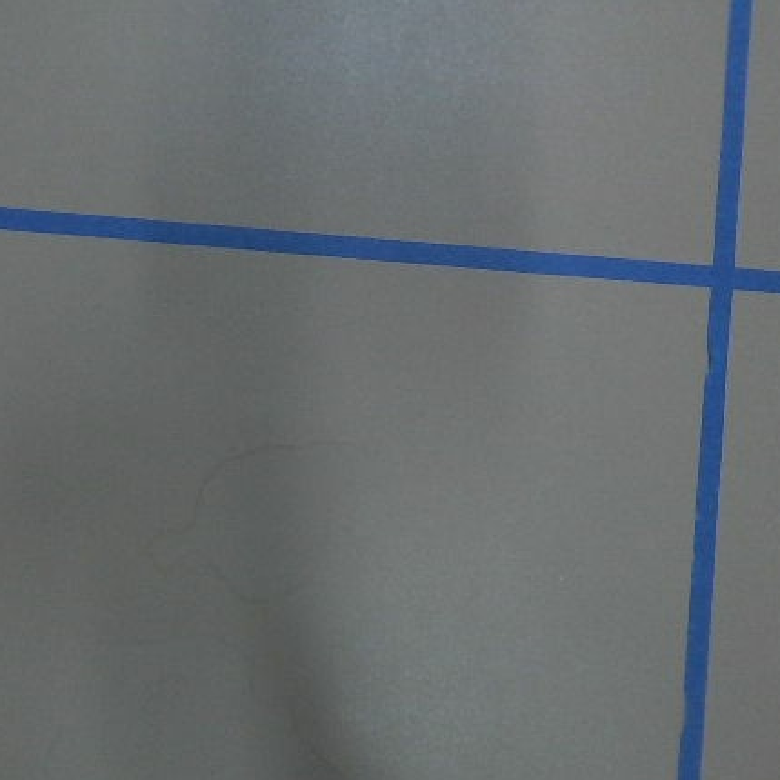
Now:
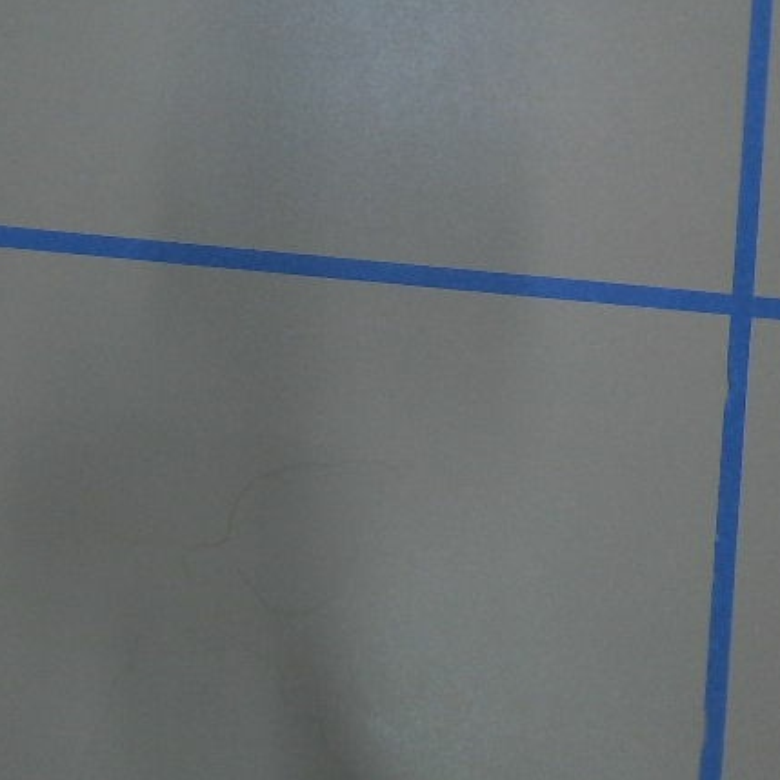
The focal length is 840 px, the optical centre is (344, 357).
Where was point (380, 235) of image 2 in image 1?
[349, 209]
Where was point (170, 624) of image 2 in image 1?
[136, 613]
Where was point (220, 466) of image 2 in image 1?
[186, 450]
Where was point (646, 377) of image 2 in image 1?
[624, 352]
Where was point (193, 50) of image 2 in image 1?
[151, 16]
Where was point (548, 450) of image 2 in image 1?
[523, 429]
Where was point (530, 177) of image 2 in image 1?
[503, 146]
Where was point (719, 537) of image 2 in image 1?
[699, 516]
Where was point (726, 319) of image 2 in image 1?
[706, 291]
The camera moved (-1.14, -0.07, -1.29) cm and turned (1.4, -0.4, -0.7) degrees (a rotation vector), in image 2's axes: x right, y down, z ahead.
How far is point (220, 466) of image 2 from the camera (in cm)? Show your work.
Same point in image 1: (186, 450)
Lens distortion: small
Without the rotation = (186, 450) rotated by (-1.4, 0.4, 0.7) degrees = (190, 469)
Parallax in x = 190 − 220 = -30 px
Pixels from centre = 190 − 344 = -154 px
Depth = (focal length × move right − pixels from centre × move ahead) ÷ parallax = (840 × (-1.14) − (-154) × (-1.29)) ÷ (-30) = (-957.6 − 198.66) ÷ (-30) = -1156.26 ÷ (-30) = 38.5 cm
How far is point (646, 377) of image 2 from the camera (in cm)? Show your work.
Same point in image 1: (624, 352)
Lens distortion: small
Without the rotation = (624, 352) rotated by (-1.4, 0.4, 0.7) degrees = (631, 376)
Parallax in x = 631 − 646 = -15 px
Pixels from centre = 631 − 344 = 287 px
Depth = (focal length × move right − pixels from centre × move ahead) ÷ parallax = (840 × (-1.14) − 287 × (-1.29)) ÷ (-15) = (-957.6 − (-370.23)) ÷ (-15) = -587.37 ÷ (-15) = 39.2 cm
